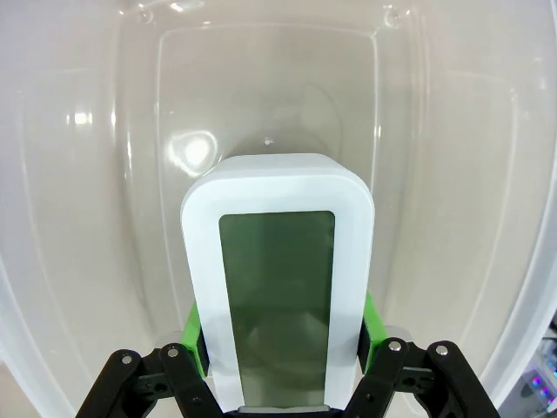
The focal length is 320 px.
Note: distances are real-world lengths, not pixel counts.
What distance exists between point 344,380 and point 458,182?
127 mm

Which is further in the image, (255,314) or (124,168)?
(124,168)

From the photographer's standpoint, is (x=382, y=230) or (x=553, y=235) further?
(x=382, y=230)

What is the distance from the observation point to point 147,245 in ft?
0.588

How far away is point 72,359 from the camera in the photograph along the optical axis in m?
0.217

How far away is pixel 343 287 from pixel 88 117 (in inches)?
6.26

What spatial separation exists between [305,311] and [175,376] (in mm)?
50

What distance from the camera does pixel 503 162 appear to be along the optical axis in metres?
0.163

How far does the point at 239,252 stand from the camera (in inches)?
4.05

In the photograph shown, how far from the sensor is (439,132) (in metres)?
0.154

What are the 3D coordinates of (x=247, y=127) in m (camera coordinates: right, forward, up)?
(-0.016, 0.158, 0.045)

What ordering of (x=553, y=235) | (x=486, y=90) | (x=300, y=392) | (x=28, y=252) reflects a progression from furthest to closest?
(x=28, y=252) → (x=486, y=90) → (x=300, y=392) → (x=553, y=235)

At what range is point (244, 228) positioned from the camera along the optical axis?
0.100 m

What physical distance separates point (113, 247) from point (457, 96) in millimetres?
222

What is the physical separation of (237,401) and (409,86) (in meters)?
0.179

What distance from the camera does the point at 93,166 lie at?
0.161 metres

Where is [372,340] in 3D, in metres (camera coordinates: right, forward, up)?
(0.034, 0.105, -0.045)

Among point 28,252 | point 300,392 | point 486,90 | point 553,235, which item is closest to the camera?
point 553,235

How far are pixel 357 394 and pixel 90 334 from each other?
0.216 meters

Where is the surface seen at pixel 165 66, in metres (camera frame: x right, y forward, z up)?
(-0.059, 0.145, 0.077)

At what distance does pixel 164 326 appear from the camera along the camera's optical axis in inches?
7.94

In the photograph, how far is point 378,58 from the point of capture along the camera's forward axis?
5.78 inches

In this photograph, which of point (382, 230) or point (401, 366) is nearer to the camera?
point (401, 366)
